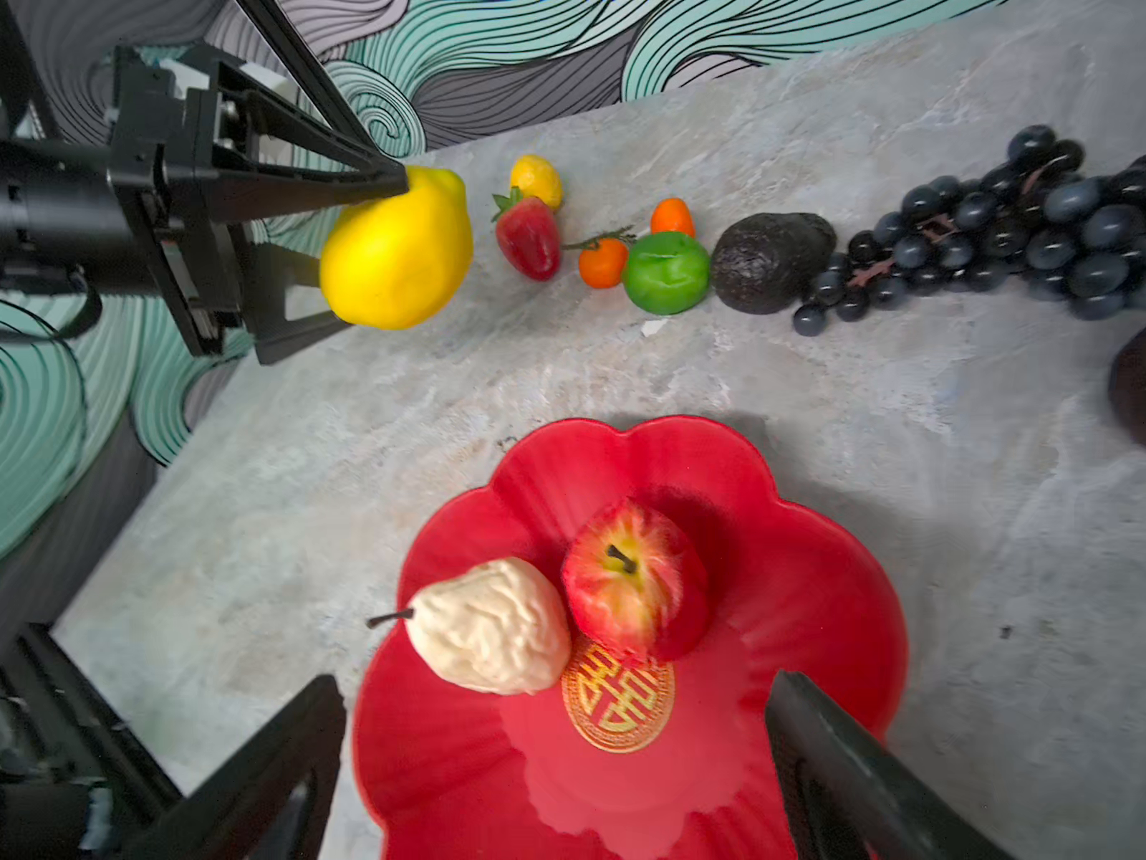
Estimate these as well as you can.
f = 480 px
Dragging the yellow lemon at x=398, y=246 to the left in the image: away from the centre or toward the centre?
Away from the centre.
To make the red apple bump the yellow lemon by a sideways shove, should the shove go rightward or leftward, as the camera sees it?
Leftward.
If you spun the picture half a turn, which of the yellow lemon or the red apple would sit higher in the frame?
The red apple.
